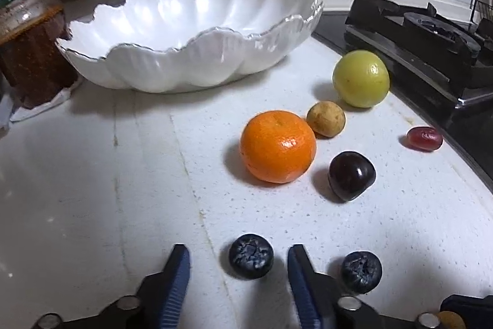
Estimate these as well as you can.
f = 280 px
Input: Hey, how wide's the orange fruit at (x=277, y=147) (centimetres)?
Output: 4.4 centimeters
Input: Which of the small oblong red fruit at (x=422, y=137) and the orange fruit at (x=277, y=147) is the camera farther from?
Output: the small oblong red fruit
